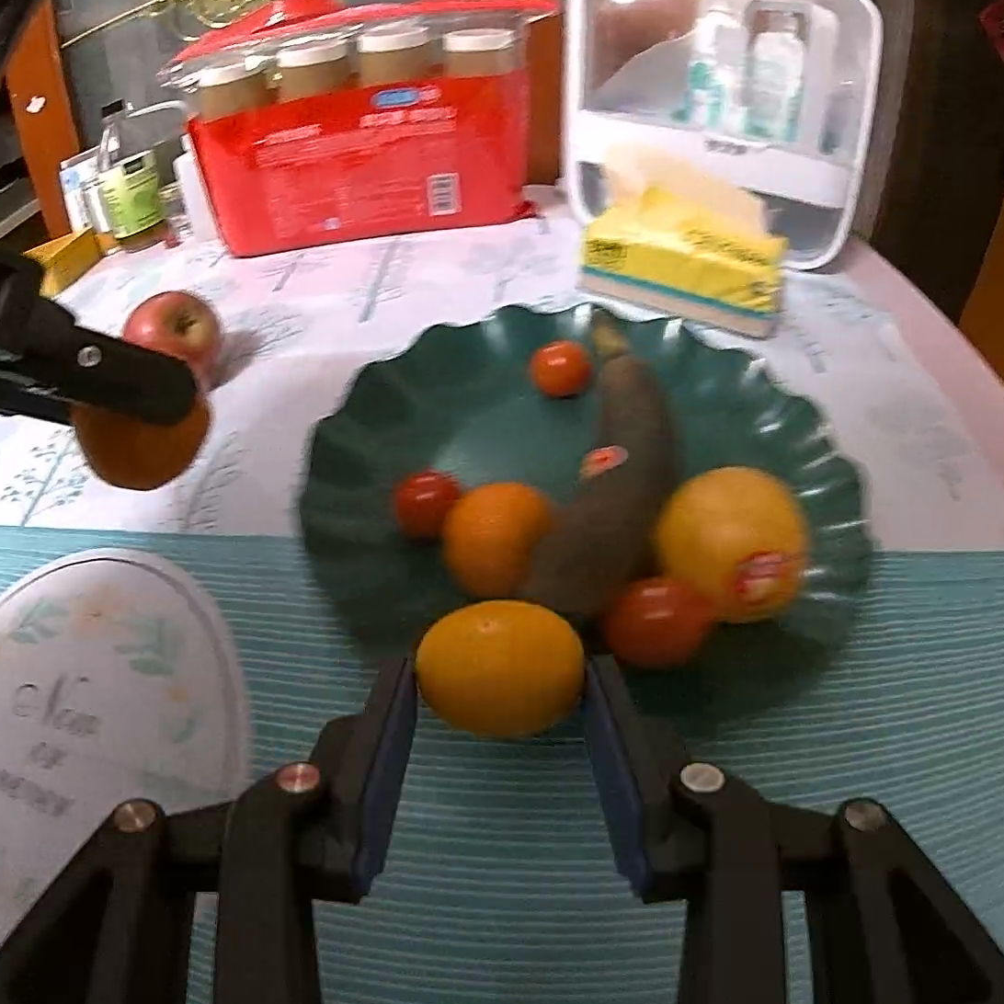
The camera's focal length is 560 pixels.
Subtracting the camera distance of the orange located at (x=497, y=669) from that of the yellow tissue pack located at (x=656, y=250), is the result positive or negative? positive
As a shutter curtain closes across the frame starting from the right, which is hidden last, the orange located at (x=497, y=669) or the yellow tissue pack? the orange
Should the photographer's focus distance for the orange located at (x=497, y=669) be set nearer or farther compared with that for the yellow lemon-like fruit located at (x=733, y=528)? nearer
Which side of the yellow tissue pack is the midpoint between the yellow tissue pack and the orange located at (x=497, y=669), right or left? left
